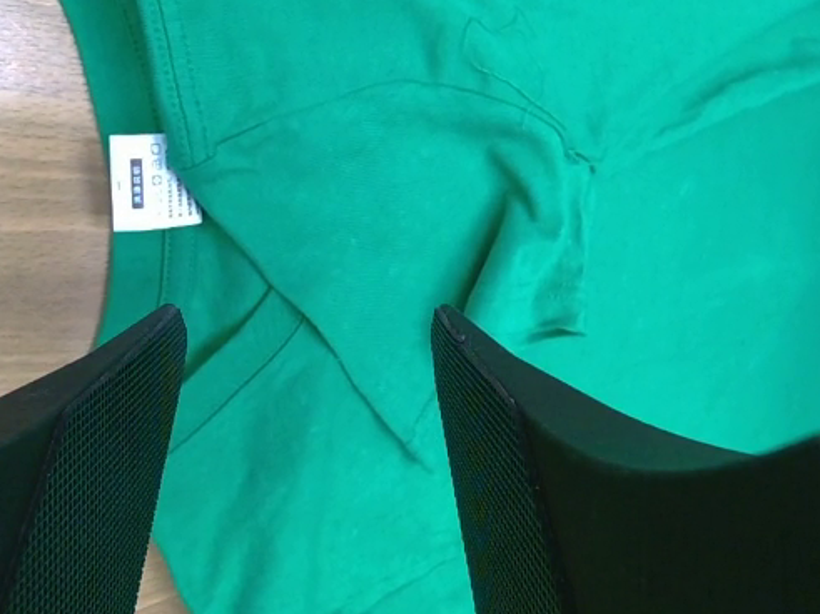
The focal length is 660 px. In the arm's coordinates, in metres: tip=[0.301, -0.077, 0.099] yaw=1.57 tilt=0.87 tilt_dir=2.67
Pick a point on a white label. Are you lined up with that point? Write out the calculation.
White label: at (151, 201)
Going straight down, the gripper lands at: (197, 257)
Gap right in the picture ≈ -0.017 m
Gap up in the picture ≈ 0.021 m
Picture right, in the arm's axes = (cos(yaw), sin(yaw)) = (cos(1.57), sin(1.57)) = (0.001, 1.000)
Picture up, in the arm's axes = (-sin(yaw), cos(yaw)) = (-1.000, 0.001)
Move = gap right * picture right + gap up * picture up = -0.017 * (0.001, 1.000) + 0.021 * (-1.000, 0.001) = (-0.021, -0.017) m
New position = tip + move = (0.301, -0.077) + (-0.021, -0.017) = (0.280, -0.094) m
Length of the move = sqrt((-0.021)^2 + (-0.017)^2) = 0.027 m
Lined up (within 0.02 m)? 0.027 >= 0.02, so no
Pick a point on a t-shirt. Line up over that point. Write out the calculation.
T-shirt: at (555, 112)
Going straight down, the gripper lands at: (197, 257)
Gap right in the picture ≈ 0.159 m
Gap up in the picture ≈ 0.052 m
Picture right, in the arm's axes = (cos(yaw), sin(yaw)) = (cos(1.57), sin(1.57)) = (0.001, 1.000)
Picture up, in the arm's axes = (-sin(yaw), cos(yaw)) = (-1.000, 0.001)
Move = gap right * picture right + gap up * picture up = 0.159 * (0.001, 1.000) + 0.052 * (-1.000, 0.001) = (-0.052, 0.159) m
New position = tip + move = (0.301, -0.077) + (-0.052, 0.159) = (0.249, 0.082) m
Length of the move = sqrt((-0.052)^2 + 0.159^2) = 0.167 m
Already lined up (within 0.02 m)? 0.167 >= 0.02, so no
